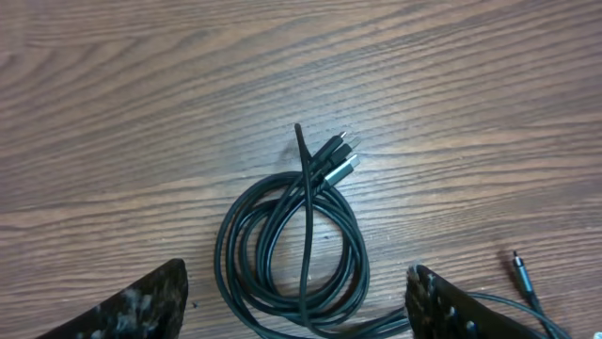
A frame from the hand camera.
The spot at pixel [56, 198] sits 219 mm from the camera.
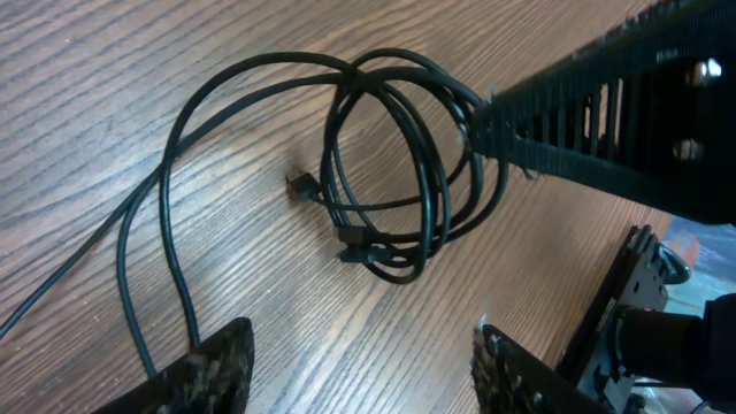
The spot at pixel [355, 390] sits 260 mm from the camera.
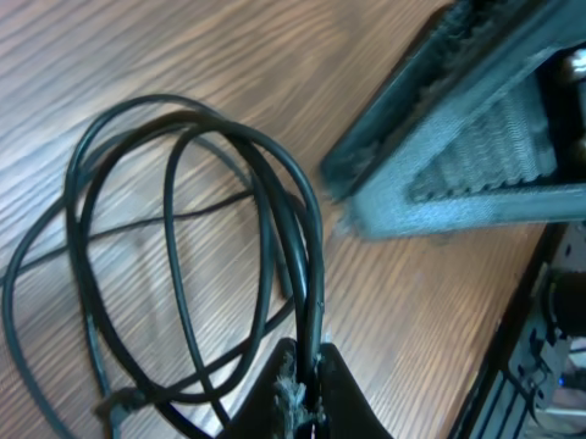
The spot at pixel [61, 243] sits 222 mm from the camera.
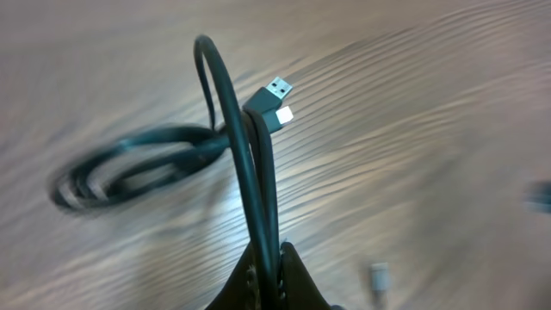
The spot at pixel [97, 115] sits 268 mm from the camera.
